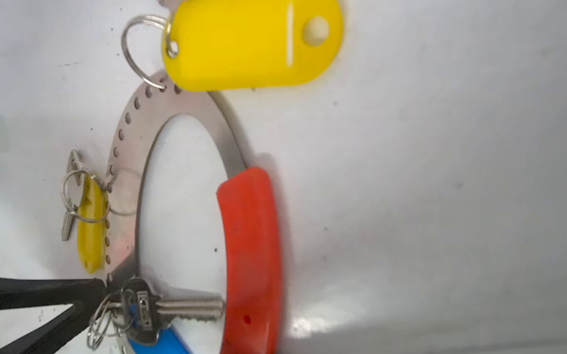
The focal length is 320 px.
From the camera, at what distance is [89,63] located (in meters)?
0.13

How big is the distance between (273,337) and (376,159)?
0.176 feet

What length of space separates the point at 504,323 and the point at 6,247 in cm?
29.4

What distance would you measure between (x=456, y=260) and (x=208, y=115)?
7.3 cm

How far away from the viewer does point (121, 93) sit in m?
0.12

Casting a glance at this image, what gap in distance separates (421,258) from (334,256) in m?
0.02

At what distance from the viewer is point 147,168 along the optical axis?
0.12m

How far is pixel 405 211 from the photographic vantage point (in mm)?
75

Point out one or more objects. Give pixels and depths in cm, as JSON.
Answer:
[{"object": "yellow tag", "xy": [249, 32], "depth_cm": 7.9}, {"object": "red sleeve", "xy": [252, 259], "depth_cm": 8.9}]

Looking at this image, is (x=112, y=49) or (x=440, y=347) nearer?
(x=440, y=347)

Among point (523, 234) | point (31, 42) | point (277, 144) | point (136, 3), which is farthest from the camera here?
point (31, 42)

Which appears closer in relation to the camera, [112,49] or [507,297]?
[507,297]

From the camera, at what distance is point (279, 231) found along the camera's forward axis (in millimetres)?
91

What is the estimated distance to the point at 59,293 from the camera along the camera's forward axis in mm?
121

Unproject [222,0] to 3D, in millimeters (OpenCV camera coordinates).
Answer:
(-16, -42, 83)

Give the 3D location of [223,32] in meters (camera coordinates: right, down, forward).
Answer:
(-0.016, -0.034, 0.082)

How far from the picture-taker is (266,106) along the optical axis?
8.9 cm

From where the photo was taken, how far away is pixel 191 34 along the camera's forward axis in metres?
0.09
